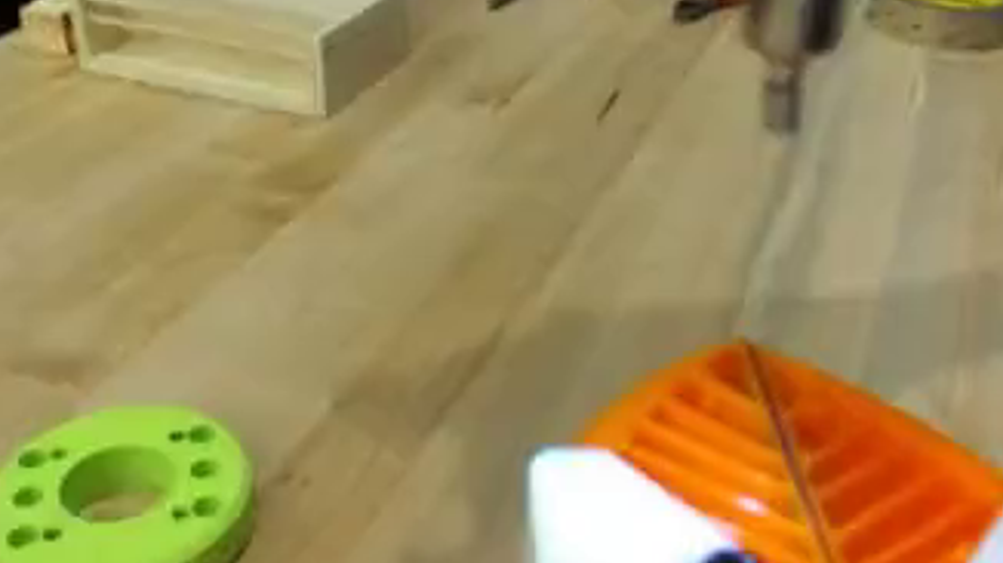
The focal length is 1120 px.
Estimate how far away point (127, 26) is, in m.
0.72
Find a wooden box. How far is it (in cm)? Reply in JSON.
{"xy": [223, 29], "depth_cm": 68.8}
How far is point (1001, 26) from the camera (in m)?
0.78
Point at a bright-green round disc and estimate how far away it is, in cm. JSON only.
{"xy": [115, 515], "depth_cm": 38.8}
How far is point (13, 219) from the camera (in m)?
0.57
